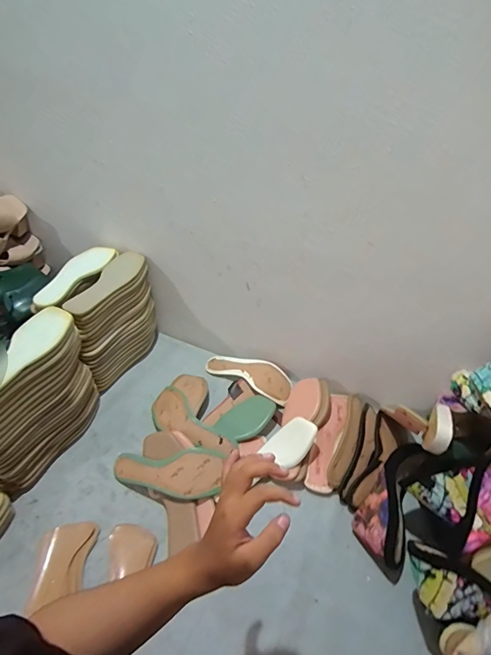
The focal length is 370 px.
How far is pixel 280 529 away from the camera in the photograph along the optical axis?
356mm

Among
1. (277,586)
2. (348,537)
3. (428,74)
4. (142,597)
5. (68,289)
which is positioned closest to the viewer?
(142,597)

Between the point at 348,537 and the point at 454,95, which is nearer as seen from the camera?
the point at 454,95

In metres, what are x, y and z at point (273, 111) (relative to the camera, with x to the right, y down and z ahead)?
(0.046, -0.353, 0.611)

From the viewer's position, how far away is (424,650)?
53.7 cm

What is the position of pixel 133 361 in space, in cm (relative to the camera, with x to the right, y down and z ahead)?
(-28.2, 8.5, 94.3)

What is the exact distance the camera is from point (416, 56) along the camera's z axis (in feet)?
1.57

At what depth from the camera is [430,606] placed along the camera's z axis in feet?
1.65

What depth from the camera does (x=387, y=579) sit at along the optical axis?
0.62m

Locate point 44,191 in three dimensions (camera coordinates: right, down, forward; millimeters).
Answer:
(-508, -344, 946)

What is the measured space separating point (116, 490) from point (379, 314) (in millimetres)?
603

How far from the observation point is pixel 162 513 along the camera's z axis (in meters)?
0.67

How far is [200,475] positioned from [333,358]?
14.22 inches

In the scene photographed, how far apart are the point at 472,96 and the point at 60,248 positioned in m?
1.02

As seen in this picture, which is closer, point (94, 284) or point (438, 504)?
point (438, 504)

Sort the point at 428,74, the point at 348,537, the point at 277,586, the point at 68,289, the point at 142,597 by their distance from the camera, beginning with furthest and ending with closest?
the point at 68,289
the point at 348,537
the point at 277,586
the point at 428,74
the point at 142,597

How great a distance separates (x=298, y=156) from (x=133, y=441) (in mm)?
631

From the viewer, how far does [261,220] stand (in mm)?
730

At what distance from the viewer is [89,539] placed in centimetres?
62.1

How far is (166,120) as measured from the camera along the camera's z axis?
0.94 meters

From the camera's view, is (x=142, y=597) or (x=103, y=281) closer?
(x=142, y=597)

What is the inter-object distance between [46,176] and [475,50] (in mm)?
879

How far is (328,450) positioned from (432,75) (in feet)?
2.11
